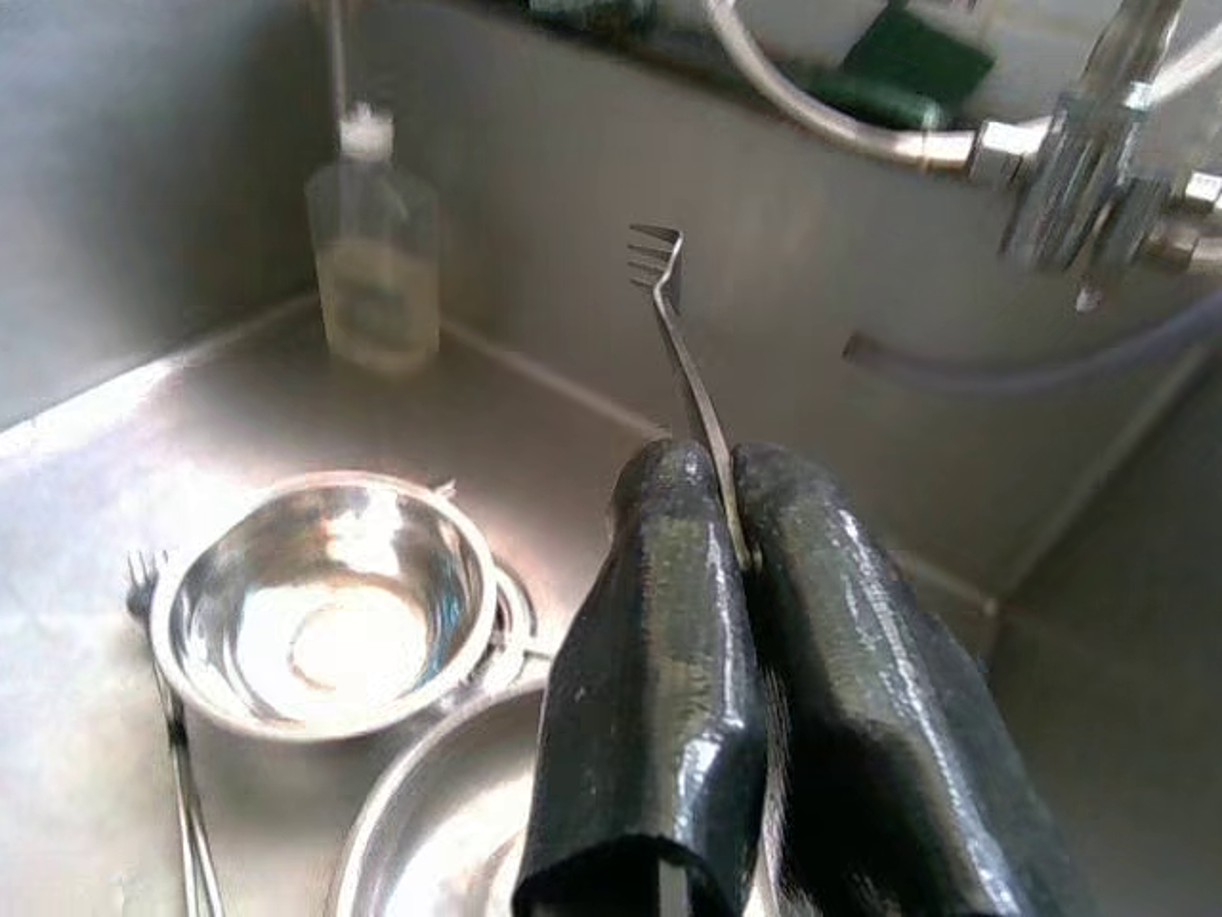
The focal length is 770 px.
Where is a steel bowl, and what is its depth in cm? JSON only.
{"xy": [337, 612], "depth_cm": 36.7}
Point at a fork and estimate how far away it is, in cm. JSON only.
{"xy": [142, 564], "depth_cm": 38.5}
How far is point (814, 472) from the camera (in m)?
0.080
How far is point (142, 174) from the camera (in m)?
0.417
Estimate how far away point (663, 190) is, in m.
0.427
